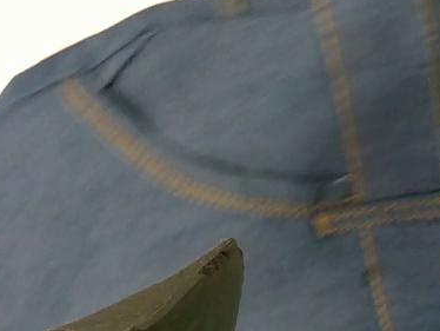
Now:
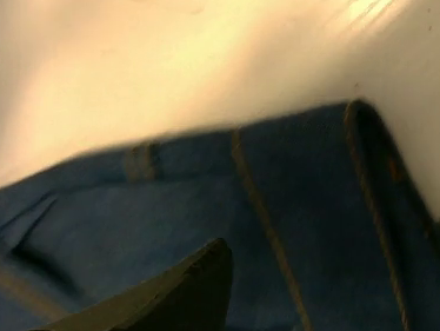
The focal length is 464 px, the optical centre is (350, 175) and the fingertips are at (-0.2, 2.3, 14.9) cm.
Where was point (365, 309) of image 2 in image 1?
[412, 154]
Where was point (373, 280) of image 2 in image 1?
[424, 122]
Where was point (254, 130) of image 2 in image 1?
out of view
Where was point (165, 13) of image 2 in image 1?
out of view
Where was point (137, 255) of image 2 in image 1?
[213, 92]
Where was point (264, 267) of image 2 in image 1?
[323, 112]
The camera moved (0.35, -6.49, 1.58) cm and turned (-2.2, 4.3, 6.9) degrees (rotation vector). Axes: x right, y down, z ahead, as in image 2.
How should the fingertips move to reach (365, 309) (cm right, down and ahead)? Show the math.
Match in image 1: (412, 154)
Lens distortion: small
Without the rotation = (412, 154) rotated by (2.2, -4.3, -6.9) degrees = (373, 131)
Shift in y = 131 - 309 = -178 px
Pixels from centre = 131 - 175 = -44 px
Depth = (focal length * move down - pixels from centre * move ahead) / shift = (464 * (-6.49) - (-44) * 1.58) / (-178) = (-3011.36 - (-69.52)) / (-178) = -2941.84 / (-178) = 16.5 cm
Right of the camera = (x - centre x) * depth / focal length = (365 - 350) * 16.5 / 464 = 0.5 cm
Down from the camera = (y - centre y) * depth / focal length = (309 - 175) * 16.5 / 464 = 4.8 cm
From the fingertips = (right, down, depth) - fingertips = (0.5, 4.8, 16.5) - (-0.2, 2.3, 14.9) = (0.7, 2.5, 1.6) cm
Between the fingers? no
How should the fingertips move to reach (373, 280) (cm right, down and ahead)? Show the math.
Match in image 1: (424, 122)
Lens distortion: small
Without the rotation = (424, 122) rotated by (2.2, -4.3, -6.9) degrees = (381, 98)
Shift in y = 98 - 280 = -182 px
Pixels from centre = 98 - 175 = -77 px
Depth = (focal length * move down - pixels from centre * move ahead) / shift = (464 * (-6.49) - (-77) * 1.58) / (-182) = (-3011.36 - (-121.66)) / (-182) = -2889.7 / (-182) = 15.9 cm
Right of the camera = (x - centre x) * depth / focal length = (373 - 350) * 15.9 / 464 = 0.8 cm
Down from the camera = (y - centre y) * depth / focal length = (280 - 175) * 15.9 / 464 = 3.6 cm
From the fingertips = (right, down, depth) - fingertips = (0.8, 3.6, 15.9) - (-0.2, 2.3, 14.9) = (1.0, 1.3, 1.0) cm
Between the fingers? maybe
